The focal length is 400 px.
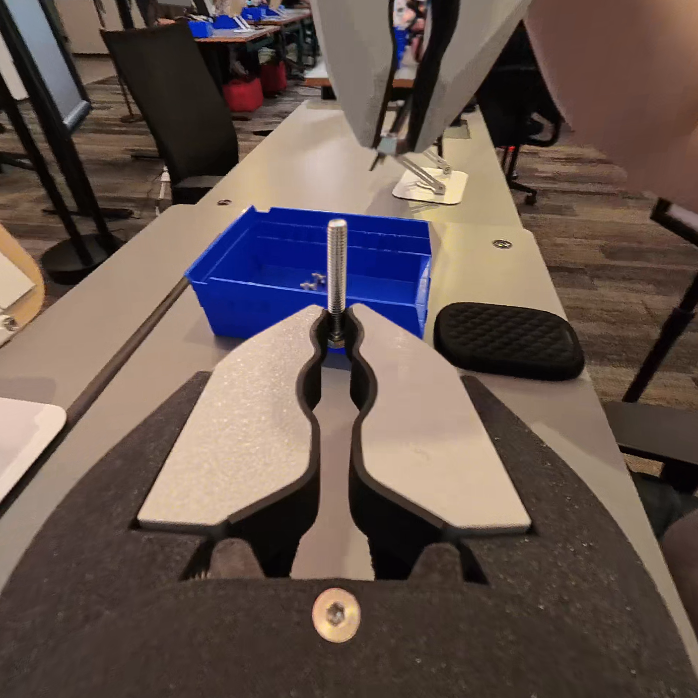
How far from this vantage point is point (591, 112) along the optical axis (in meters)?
0.27

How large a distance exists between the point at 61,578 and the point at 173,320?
1.845 feet

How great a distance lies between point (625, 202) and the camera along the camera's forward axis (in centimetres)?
256.3

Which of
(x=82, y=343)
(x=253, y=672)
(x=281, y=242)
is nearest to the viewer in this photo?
(x=253, y=672)

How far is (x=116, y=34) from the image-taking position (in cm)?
109.0

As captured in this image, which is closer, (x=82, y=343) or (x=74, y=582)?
(x=74, y=582)

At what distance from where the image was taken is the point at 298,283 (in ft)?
2.07

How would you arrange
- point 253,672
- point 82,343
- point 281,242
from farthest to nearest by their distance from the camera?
point 281,242 > point 82,343 > point 253,672

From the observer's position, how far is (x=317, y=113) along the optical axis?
1.58 m

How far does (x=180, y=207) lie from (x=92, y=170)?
2.91 metres

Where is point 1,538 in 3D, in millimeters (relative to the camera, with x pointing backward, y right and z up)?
(-347, -302, -163)

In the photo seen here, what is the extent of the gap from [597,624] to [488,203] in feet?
3.37

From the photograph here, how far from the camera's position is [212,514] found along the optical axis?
0.07 meters

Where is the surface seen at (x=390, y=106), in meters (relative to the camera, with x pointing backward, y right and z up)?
(-1.703, 0.176, 1.059)

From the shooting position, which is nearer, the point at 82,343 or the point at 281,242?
the point at 82,343

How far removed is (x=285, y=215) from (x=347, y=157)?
681 mm

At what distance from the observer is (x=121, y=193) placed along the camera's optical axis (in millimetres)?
2660

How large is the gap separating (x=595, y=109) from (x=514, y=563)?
12.63 inches

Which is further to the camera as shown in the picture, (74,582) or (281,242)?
(281,242)

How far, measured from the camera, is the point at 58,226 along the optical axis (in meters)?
2.31

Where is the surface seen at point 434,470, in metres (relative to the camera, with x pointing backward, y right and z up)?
(-0.074, 0.015, -0.022)

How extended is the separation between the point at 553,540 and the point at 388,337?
0.197 feet

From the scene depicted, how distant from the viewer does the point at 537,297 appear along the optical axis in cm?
62.2
